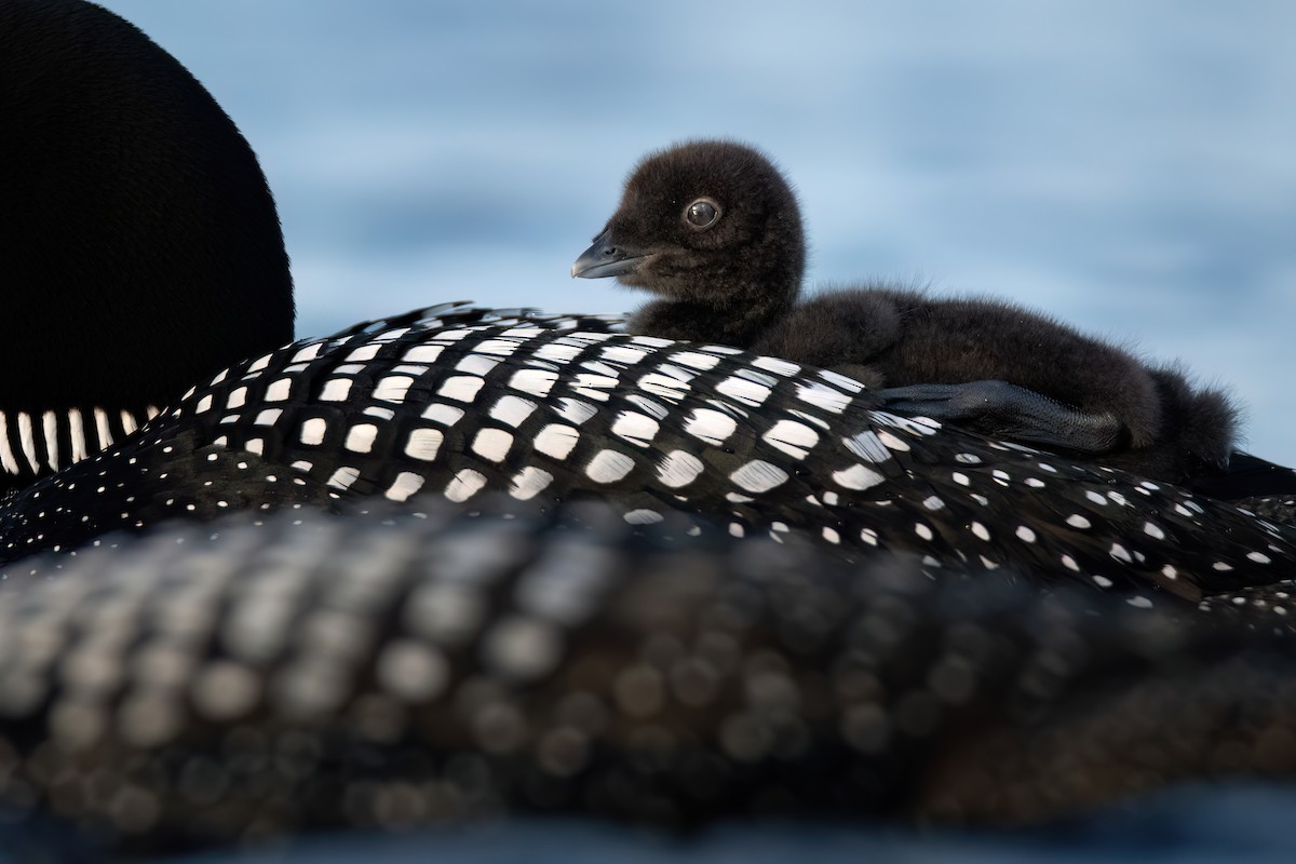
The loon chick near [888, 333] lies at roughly 45.8 cm from the camera.
